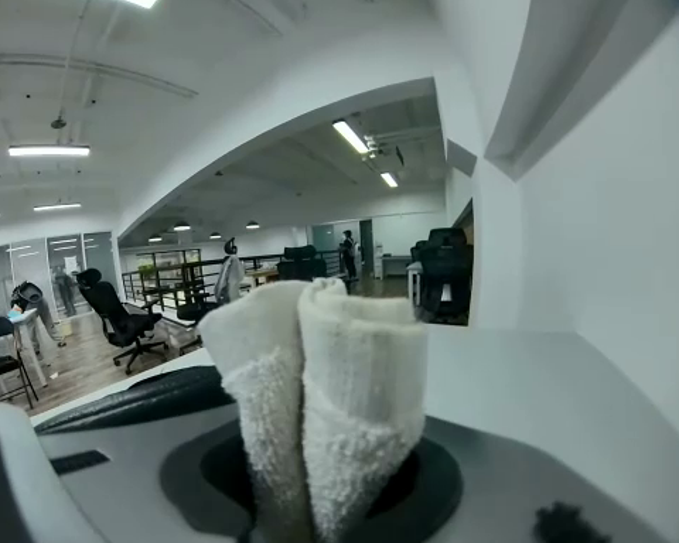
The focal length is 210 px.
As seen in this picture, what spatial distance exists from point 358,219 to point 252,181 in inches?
109.64

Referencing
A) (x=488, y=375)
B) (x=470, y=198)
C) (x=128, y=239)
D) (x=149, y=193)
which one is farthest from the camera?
(x=128, y=239)

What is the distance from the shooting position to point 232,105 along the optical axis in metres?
1.938

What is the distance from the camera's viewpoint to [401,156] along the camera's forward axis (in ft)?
13.376

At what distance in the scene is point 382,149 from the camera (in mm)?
3719

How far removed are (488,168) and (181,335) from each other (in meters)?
3.697

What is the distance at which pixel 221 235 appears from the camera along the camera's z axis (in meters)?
5.202

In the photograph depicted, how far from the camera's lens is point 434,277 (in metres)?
1.981

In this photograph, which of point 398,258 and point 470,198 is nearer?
point 470,198

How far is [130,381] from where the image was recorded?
303 millimetres

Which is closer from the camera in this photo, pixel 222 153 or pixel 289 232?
pixel 222 153

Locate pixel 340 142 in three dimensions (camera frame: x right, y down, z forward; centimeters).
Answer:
(6.0, -288.6, 444.3)

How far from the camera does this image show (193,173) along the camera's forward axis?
7.575 feet

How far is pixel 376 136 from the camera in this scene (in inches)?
125.41

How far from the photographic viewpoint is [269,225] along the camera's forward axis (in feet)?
17.139

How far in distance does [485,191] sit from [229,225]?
5.583 meters

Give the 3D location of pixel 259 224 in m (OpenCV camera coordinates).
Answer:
(-2.021, -1.243, 5.196)

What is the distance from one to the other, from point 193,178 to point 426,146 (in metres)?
4.396

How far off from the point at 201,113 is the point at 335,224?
3.732 meters

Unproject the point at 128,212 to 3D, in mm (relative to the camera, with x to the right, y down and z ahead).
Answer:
(-5017, -1572, 3689)

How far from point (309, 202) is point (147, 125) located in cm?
390.3

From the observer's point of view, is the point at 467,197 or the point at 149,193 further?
the point at 149,193

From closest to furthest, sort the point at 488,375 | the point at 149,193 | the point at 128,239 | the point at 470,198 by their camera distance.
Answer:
the point at 488,375 < the point at 470,198 < the point at 149,193 < the point at 128,239
